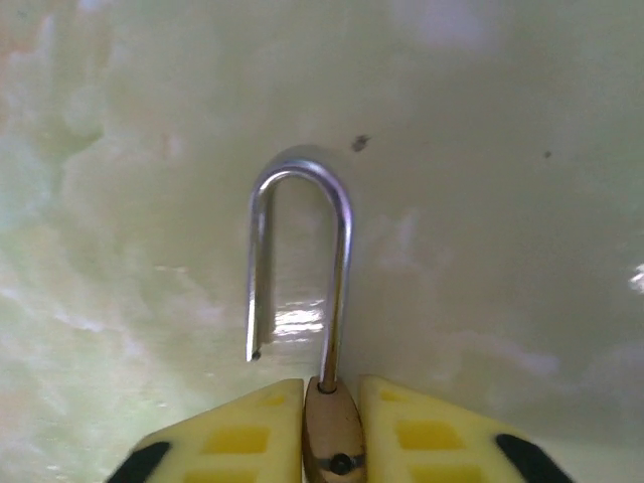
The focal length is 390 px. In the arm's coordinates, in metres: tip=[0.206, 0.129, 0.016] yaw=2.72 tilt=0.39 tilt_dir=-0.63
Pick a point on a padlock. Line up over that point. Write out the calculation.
Padlock: pixel (334, 434)
Where the gripper would land: (332, 395)
Gap right in the image ≈ 0.005 m
Gap up in the image ≈ 0.001 m
Image right, in the arm's axes = (cos(yaw), sin(yaw)) = (cos(2.72), sin(2.72)) = (-0.912, 0.409)
Image up, in the arm's axes = (-sin(yaw), cos(yaw)) = (-0.409, -0.912)
Move = gap right × image right + gap up × image up = 0.005 × (-0.912, 0.409) + 0.001 × (-0.409, -0.912) = (-0.005, 0.001) m
Goal = tip + move = (0.206, 0.129) + (-0.005, 0.001) = (0.201, 0.130) m
Distance to move = √((-0.005)² + 0.001²) = 0.005 m
Lined up before moving (within 0.02 m)? 0.005 < 0.02, so yes
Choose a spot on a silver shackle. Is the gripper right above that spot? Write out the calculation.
Silver shackle: pixel (299, 166)
Where the gripper would land: (332, 395)
Gap right in the image ≈ -0.008 m
Gap up in the image ≈ 0.052 m
Image right, in the arm's axes = (cos(yaw), sin(yaw)) = (cos(2.72), sin(2.72)) = (-0.912, 0.409)
Image up, in the arm's axes = (-sin(yaw), cos(yaw)) = (-0.409, -0.912)
Move = gap right × image right + gap up × image up = -0.008 × (-0.912, 0.409) + 0.052 × (-0.409, -0.912) = (-0.014, -0.051) m
Goal = tip + move = (0.206, 0.129) + (-0.014, -0.051) = (0.192, 0.078) m
Distance to move = √((-0.014)² + (-0.051)²) = 0.053 m
Lined up (within 0.02 m)? 0.053 ≥ 0.02, so no
